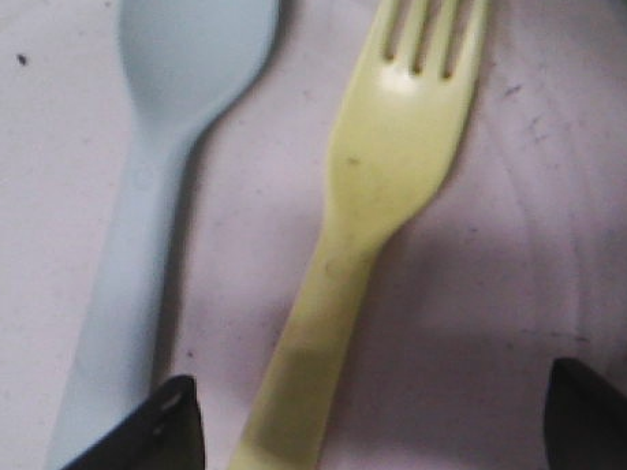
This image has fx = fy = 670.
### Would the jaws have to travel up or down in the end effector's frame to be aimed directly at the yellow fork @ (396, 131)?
Up.

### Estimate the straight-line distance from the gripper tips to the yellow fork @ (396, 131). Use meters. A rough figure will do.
0.05 m.

